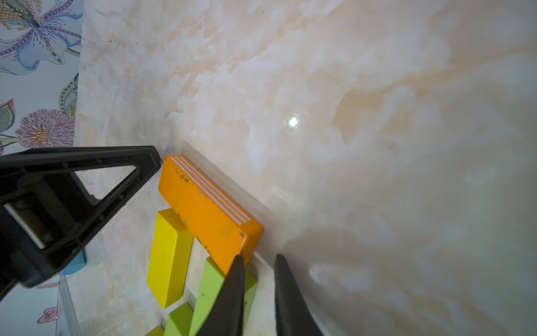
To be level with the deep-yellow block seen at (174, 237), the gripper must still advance 2.9 cm.
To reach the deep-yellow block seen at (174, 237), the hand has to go left.
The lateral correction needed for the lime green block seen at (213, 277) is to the left.
